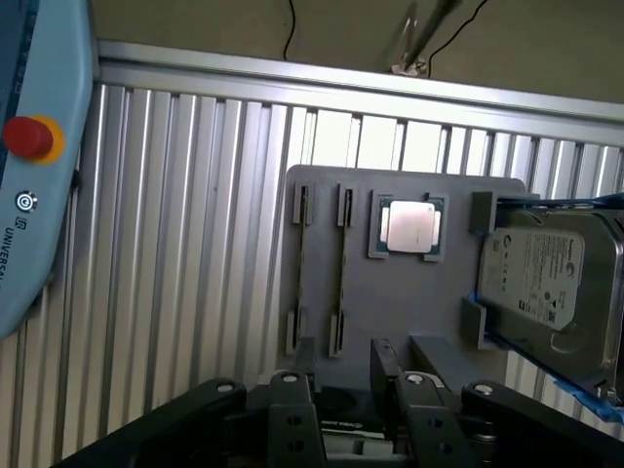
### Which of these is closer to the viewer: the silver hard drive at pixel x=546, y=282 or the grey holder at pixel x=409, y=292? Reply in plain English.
Weighing the silver hard drive at pixel x=546, y=282 against the grey holder at pixel x=409, y=292 for camera distance, the nearer is the silver hard drive.

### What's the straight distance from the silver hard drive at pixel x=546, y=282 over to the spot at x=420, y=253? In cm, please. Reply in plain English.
The silver hard drive at pixel x=546, y=282 and the spot at x=420, y=253 are 10.1cm apart.

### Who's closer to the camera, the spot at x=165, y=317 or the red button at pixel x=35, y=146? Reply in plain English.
Of the spot at x=165, y=317 and the red button at pixel x=35, y=146, the one in front from the camera's view is the red button at pixel x=35, y=146.

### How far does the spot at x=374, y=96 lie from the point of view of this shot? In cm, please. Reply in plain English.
The spot at x=374, y=96 is at a depth of 33.6cm.

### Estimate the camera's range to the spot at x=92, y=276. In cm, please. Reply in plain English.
The range from the camera to the spot at x=92, y=276 is 34.5cm.

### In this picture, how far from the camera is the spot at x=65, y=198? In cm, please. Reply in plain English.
From where the picture was taken, the spot at x=65, y=198 is about 30.5cm away.

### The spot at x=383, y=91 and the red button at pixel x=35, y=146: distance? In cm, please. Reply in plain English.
The red button at pixel x=35, y=146 lies at a distance from the spot at x=383, y=91 of about 27.8cm.

